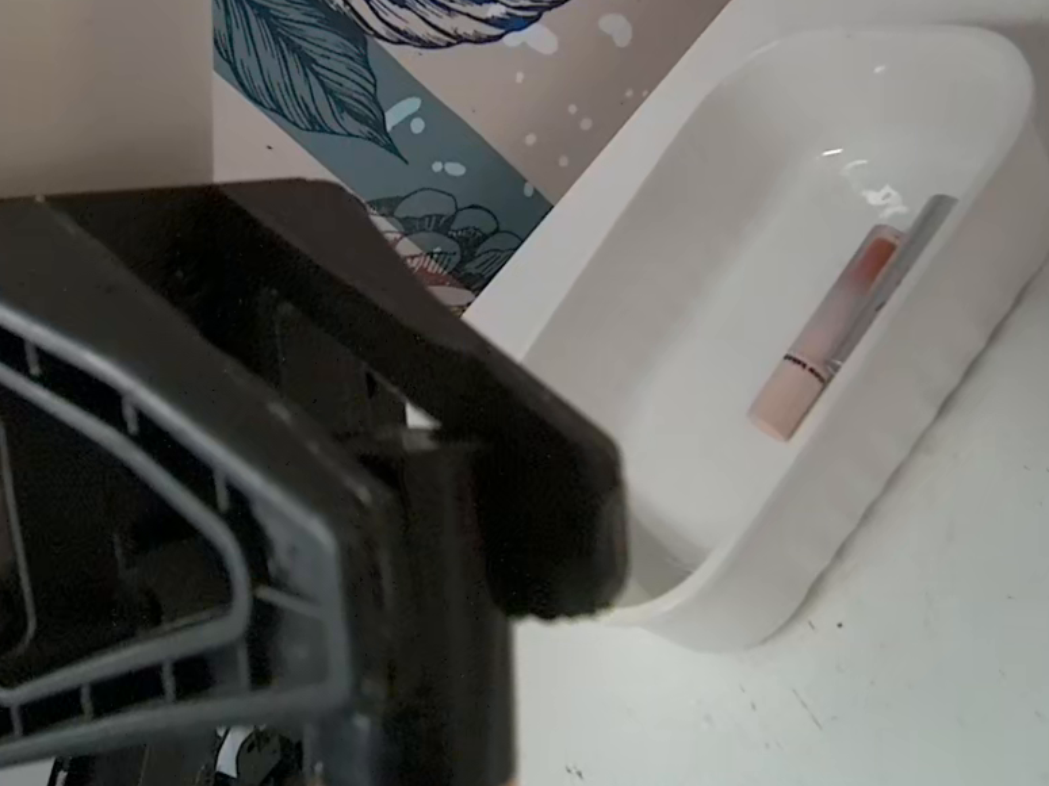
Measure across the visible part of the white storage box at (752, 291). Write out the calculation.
True size ≈ 16.1 cm
Opposite edges: (628, 204), (932, 417)
Apparent size = √((932 - 628)² + (417 - 204)²) = 371 px
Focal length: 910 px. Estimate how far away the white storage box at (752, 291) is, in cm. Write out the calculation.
Distance from the camera = focal length · true size / apparent size = 910 · 16.1 / 371 = 39.5 cm
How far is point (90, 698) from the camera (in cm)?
9.9
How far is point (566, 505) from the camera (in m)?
0.086
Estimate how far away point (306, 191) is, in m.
0.141
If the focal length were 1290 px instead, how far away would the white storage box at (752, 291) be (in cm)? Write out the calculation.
Distance from the camera = focal length · true size / apparent size = 1290 · 16.1 / 371 = 56.0 cm
